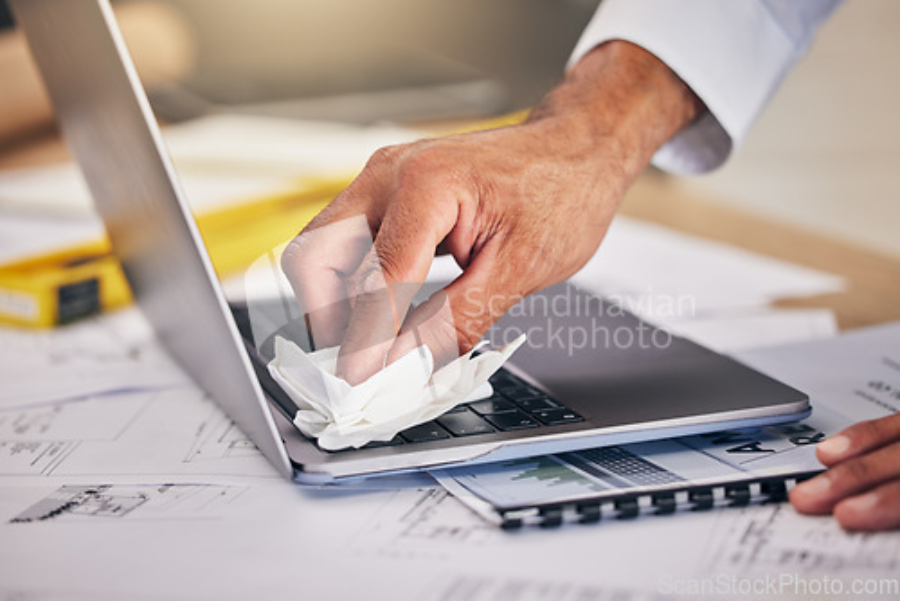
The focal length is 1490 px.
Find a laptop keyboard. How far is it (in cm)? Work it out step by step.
Pixel: (492, 414)
Opposite edges: (364, 447), (567, 407)
Apparent size = √((567 - 364)² + (447 - 407)²) = 207 px
Physical size ≈ 8.5 cm
Depth = focal length · physical size / apparent size = 1490 · 8.5 / 207 = 61.2 cm
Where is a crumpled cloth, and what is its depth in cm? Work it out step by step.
Pixel: (377, 393)
Opposite edges: (292, 398), (524, 340)
Apparent size = √((524 - 292)² + (398 - 340)²) = 239 px
Physical size ≈ 9.4 cm
Depth = focal length · physical size / apparent size = 1490 · 9.4 / 239 = 58.6 cm
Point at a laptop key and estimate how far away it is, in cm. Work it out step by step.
Pixel: (465, 423)
Opposite edges: (438, 420), (492, 429)
Apparent size = √((492 - 438)² + (429 - 420)²) = 55 px
Physical size ≈ 2.2 cm
Depth = focal length · physical size / apparent size = 1490 · 2.2 / 55 = 59.6 cm
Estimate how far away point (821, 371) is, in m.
0.713
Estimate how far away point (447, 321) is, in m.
0.612
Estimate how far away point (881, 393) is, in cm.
68.5
